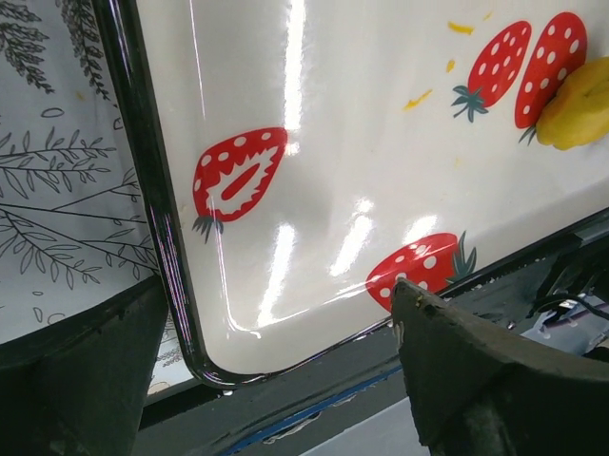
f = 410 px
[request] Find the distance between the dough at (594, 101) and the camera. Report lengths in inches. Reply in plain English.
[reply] The dough at (594, 101) has a depth from the camera of 7.5 inches.
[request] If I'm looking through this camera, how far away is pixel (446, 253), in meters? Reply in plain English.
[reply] Pixel (446, 253) appears at a camera distance of 0.243 meters.
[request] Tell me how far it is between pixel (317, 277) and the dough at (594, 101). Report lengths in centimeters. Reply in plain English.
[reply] The dough at (594, 101) lies at a distance from pixel (317, 277) of about 14.8 centimeters.
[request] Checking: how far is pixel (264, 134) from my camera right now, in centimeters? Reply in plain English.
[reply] Measured from the camera, pixel (264, 134) is 13.1 centimeters away.
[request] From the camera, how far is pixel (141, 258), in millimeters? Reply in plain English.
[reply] Measured from the camera, pixel (141, 258) is 136 millimeters away.
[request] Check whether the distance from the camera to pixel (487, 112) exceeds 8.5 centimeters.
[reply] Yes.
